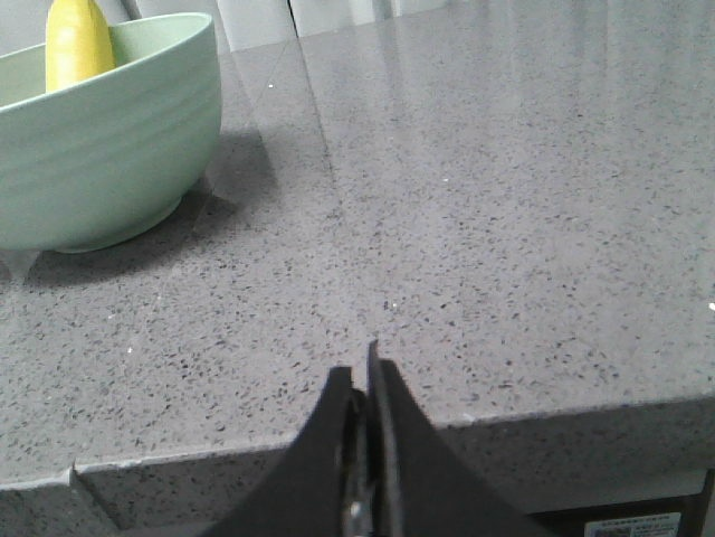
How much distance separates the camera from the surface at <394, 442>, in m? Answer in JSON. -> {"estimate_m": 0.082}
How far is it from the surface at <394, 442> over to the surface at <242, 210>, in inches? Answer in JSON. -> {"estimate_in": 10.4}
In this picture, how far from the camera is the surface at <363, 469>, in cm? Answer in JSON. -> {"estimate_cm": 9.7}
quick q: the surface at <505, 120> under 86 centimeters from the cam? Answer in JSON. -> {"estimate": true}
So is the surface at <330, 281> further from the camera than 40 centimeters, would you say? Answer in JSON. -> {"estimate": false}
